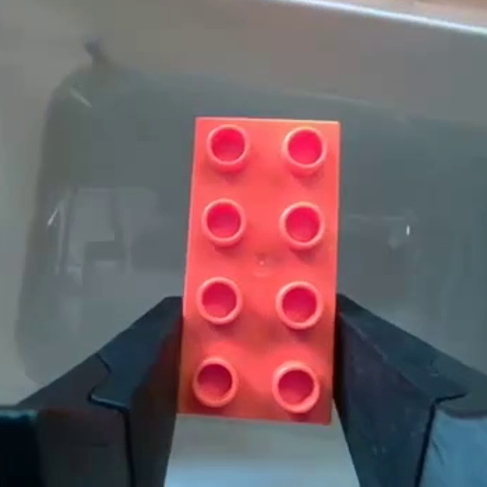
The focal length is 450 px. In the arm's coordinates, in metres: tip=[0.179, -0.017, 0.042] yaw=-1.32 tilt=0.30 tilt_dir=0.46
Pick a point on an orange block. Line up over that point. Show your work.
Orange block: at (261, 271)
Where the gripper would land: (255, 314)
Gap right in the picture ≈ 0.000 m
Gap up in the picture ≈ 0.012 m
Picture right, in the arm's axes = (cos(yaw), sin(yaw)) = (cos(-1.32), sin(-1.32)) = (0.248, -0.969)
Picture up, in the arm's axes = (-sin(yaw), cos(yaw)) = (0.969, 0.248)
Move = gap right * picture right + gap up * picture up = 0.000 * (0.248, -0.969) + 0.012 * (0.969, 0.248) = (0.012, 0.003) m
Goal = tip + move = (0.179, -0.017) + (0.012, 0.003) = (0.191, -0.014) m
Distance to move = sqrt(0.012^2 + 0.003^2) = 0.012 m
Already lined up (within 0.02 m)? 0.012 < 0.02, so yes
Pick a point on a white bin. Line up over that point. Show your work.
White bin: at (71, 73)
Where the gripper would land: (255, 314)
Gap right in the picture ≈ -0.065 m
Gap up in the picture ≈ 0.073 m
Picture right, in the arm's axes = (cos(yaw), sin(yaw)) = (cos(-1.32), sin(-1.32)) = (0.248, -0.969)
Picture up, in the arm's axes = (-sin(yaw), cos(yaw)) = (0.969, 0.248)
Move = gap right * picture right + gap up * picture up = -0.065 * (0.248, -0.969) + 0.073 * (0.969, 0.248) = (0.055, 0.081) m
Goal = tip + move = (0.179, -0.017) + (0.055, 0.081) = (0.234, 0.064) m
Distance to move = sqrt(0.055^2 + 0.081^2) = 0.098 m
Already lined up (within 0.02 m)? 0.098 >= 0.02, so no
